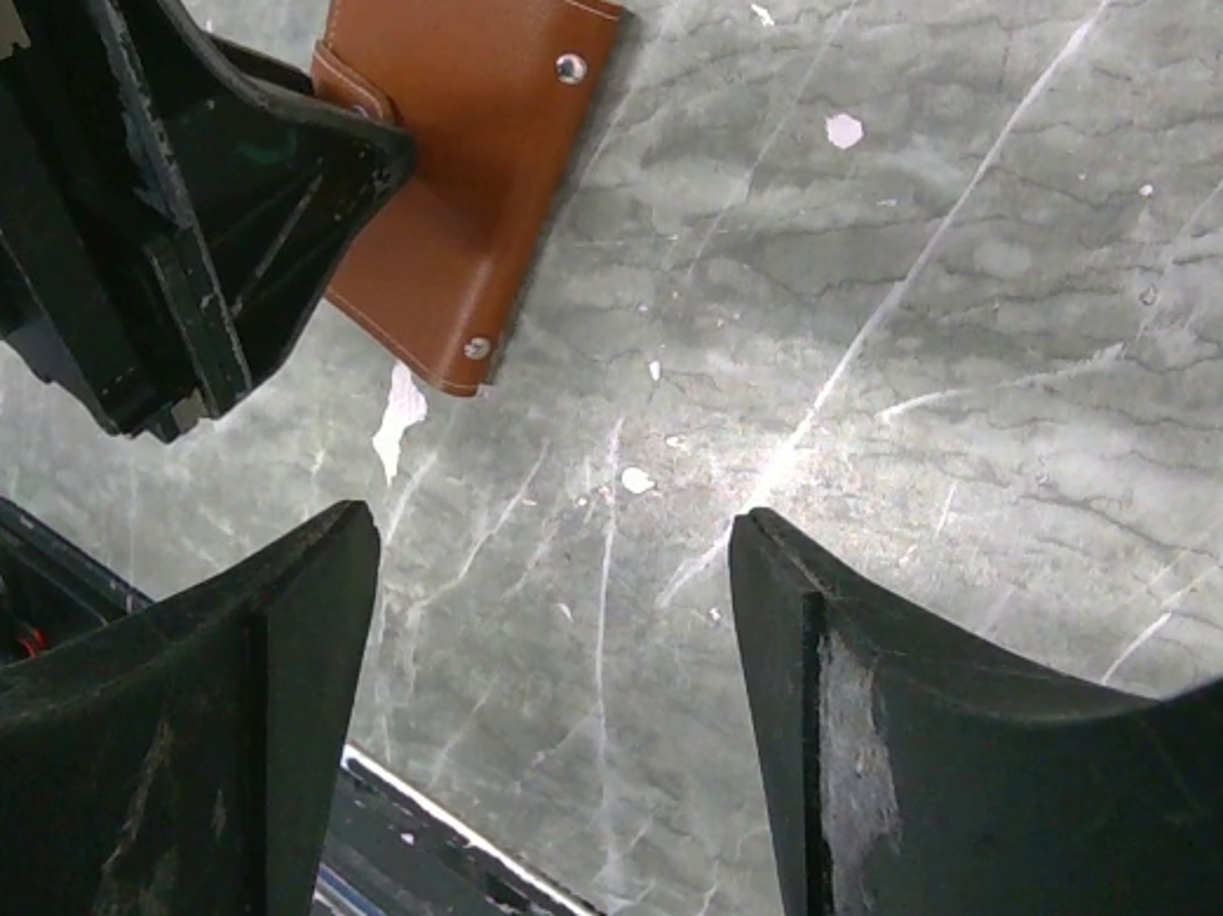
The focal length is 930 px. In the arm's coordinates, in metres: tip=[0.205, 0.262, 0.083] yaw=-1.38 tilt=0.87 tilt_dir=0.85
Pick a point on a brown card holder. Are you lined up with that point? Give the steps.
Brown card holder: at (458, 41)
Spot straight below the gripper: (767, 423)
Gap right in the picture ≈ -0.075 m
Gap up in the picture ≈ 0.086 m
Picture right, in the arm's axes = (cos(yaw), sin(yaw)) = (cos(-1.38), sin(-1.38)) = (0.190, -0.982)
Picture up, in the arm's axes = (-sin(yaw), cos(yaw)) = (0.982, 0.190)
Move = gap right × picture right + gap up × picture up = -0.075 × (0.190, -0.982) + 0.086 × (0.982, 0.190) = (0.070, 0.090) m
New position = tip + move = (0.205, 0.262) + (0.070, 0.090) = (0.275, 0.352) m
Length of the move = √(0.070² + 0.090²) = 0.114 m
Lined up (within 0.02 m)? 0.114 ≥ 0.02, so no
